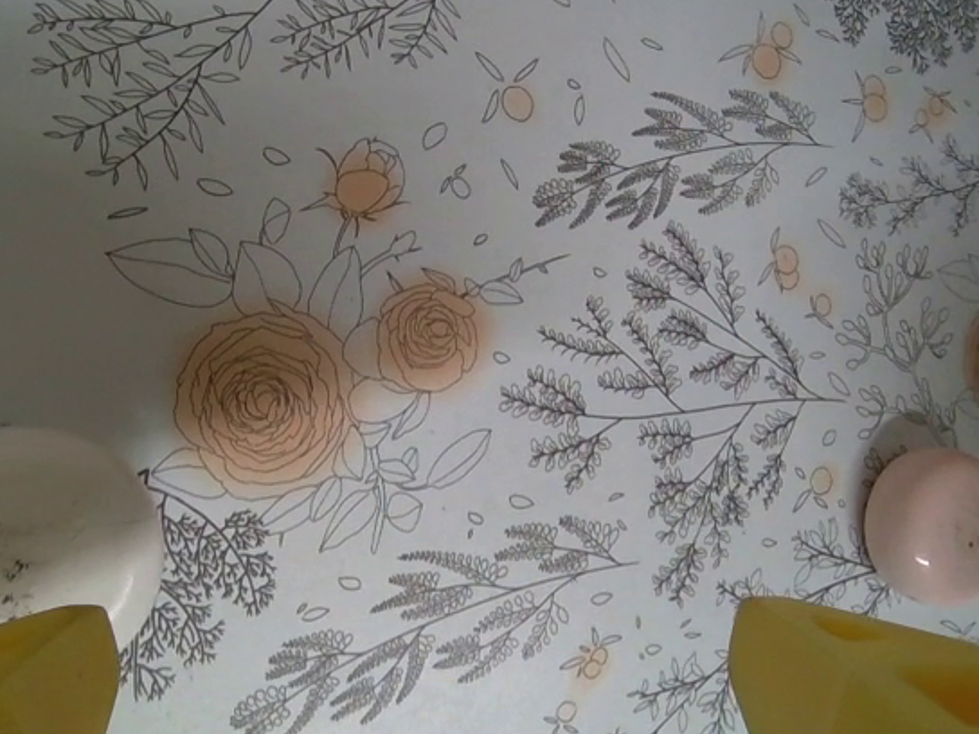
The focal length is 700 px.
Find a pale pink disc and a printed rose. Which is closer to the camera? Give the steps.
Pale pink disc: at (924, 520), depth ≈ 20.6 cm
Printed rose: at (269, 403), depth ≈ 15.6 cm
Comparison: 15.6 < 20.6
Answer: printed rose
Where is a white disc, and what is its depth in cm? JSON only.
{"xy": [9, 547], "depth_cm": 11.9}
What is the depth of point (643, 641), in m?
0.192
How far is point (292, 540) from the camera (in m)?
0.158
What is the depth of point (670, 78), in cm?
19.7
